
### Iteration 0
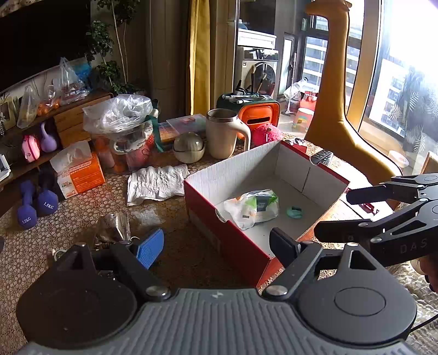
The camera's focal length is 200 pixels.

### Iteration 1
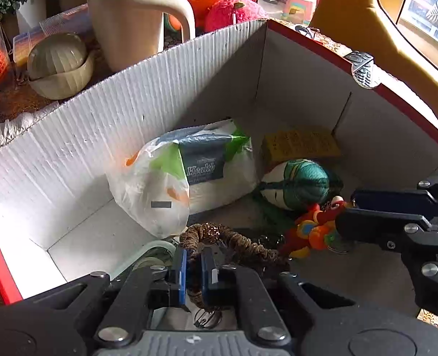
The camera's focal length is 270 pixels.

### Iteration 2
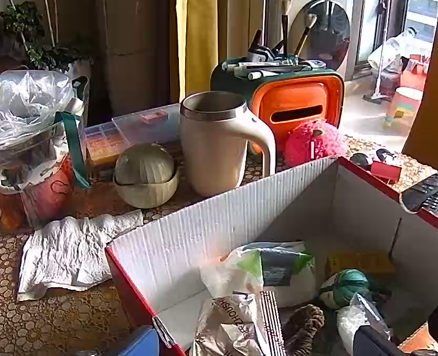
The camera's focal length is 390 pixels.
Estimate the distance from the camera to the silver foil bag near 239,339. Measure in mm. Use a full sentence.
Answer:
From the lens, the silver foil bag near 239,339 is about 290 mm away.
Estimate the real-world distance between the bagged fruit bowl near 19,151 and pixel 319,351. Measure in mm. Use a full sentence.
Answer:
The actual distance between the bagged fruit bowl near 19,151 and pixel 319,351 is close to 426 mm.
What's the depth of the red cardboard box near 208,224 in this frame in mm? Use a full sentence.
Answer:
The camera sees the red cardboard box near 208,224 at a depth of 376 mm.
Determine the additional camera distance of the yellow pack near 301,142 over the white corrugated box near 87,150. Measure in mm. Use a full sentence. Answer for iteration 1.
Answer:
Taking the white corrugated box near 87,150 as the reference, the yellow pack near 301,142 is farther away by 63 mm.
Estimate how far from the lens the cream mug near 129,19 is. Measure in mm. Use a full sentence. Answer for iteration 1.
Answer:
The z-distance from the camera to the cream mug near 129,19 is 260 mm.
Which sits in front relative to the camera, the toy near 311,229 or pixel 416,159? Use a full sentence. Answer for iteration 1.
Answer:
Between pixel 416,159 and the toy near 311,229, the nearer to the camera turns out to be the toy near 311,229.
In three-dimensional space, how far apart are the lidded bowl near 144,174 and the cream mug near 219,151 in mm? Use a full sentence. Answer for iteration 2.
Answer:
The direct distance between the lidded bowl near 144,174 and the cream mug near 219,151 works out to 102 mm.
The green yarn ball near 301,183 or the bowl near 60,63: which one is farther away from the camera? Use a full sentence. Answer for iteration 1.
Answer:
Of the green yarn ball near 301,183 and the bowl near 60,63, the one farther from the camera is the bowl.
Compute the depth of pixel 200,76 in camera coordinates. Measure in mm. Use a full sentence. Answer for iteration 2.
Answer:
The distance between the lens and pixel 200,76 is 1671 mm.
